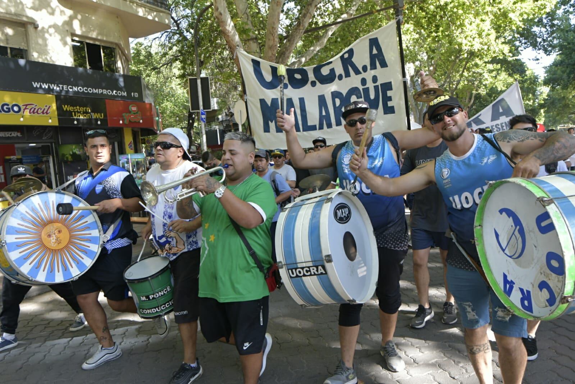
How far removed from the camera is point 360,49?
15.8ft

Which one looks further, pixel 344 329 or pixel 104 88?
pixel 104 88

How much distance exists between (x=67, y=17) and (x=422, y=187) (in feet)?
45.1

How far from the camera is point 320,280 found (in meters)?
2.66

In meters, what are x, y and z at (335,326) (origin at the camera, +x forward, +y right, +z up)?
(4.39, 0.48, -1.34)

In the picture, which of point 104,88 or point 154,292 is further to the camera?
point 104,88

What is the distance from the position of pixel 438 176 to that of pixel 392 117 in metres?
1.87

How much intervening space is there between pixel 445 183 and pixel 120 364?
3.10 m

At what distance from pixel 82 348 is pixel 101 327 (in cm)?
62

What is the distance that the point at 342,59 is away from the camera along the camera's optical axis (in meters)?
4.95

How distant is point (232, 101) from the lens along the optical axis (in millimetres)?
35125

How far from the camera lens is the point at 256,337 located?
295cm

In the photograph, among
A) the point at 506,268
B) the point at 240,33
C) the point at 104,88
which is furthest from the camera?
the point at 104,88

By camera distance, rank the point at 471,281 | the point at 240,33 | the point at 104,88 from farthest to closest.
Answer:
the point at 104,88, the point at 240,33, the point at 471,281

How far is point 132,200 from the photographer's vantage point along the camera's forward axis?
3809mm

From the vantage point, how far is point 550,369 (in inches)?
129

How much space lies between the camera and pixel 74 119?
1245 centimetres

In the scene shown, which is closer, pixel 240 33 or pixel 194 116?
pixel 240 33

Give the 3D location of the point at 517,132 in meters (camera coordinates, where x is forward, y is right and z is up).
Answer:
(2.72, 1.42, 0.37)

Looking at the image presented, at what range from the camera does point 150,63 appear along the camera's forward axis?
26.9 m

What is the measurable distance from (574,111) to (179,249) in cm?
4494

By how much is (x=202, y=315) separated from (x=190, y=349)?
0.47 m

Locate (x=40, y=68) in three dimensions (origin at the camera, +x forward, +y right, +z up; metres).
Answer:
(11.60, -6.52, 3.26)
